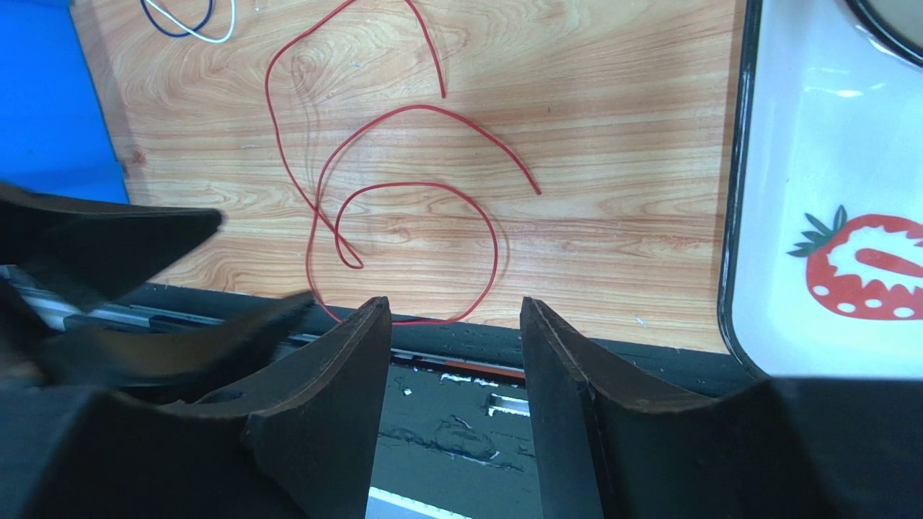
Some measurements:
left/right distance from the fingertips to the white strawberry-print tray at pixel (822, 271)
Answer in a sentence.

Relative to the jaws, the side-to-side position of the white strawberry-print tray at pixel (822, 271) is 0.162 m right.

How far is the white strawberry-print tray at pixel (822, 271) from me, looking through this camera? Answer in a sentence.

From where the picture was taken, the white strawberry-print tray at pixel (822, 271) is about 0.202 m away.

